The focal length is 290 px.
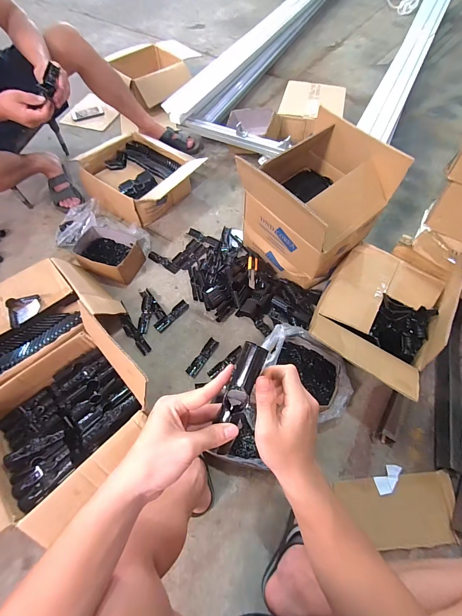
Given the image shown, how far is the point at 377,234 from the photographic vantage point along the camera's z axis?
1.14 metres

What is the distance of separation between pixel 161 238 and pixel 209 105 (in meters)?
0.69

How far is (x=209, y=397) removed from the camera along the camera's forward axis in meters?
0.33

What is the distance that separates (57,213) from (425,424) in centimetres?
145.1

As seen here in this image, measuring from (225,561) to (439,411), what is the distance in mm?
653

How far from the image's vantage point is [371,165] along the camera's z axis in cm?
77.8

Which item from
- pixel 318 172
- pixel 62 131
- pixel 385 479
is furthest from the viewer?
pixel 62 131

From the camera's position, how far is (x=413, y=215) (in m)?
1.11

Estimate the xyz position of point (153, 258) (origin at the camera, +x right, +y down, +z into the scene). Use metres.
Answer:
(-0.282, -0.181, 1.068)

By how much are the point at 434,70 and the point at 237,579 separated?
256.9 cm

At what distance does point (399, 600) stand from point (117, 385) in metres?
0.64

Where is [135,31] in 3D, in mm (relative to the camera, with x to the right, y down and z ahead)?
(-657, -1895, 2013)

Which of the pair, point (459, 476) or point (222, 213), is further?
point (222, 213)

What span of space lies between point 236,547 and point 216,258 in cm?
81.5

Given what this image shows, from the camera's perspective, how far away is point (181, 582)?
62.9cm

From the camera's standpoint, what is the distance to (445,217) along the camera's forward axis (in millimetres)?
713

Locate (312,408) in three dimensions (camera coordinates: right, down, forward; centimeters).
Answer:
(9.3, 11.5, 33.4)

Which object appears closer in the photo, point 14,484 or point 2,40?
point 14,484

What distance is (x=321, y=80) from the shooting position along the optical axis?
1637 millimetres

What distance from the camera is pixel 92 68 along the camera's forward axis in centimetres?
103.8

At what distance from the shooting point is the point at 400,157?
2.389 ft

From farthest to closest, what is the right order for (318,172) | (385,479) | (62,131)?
(62,131) > (318,172) > (385,479)
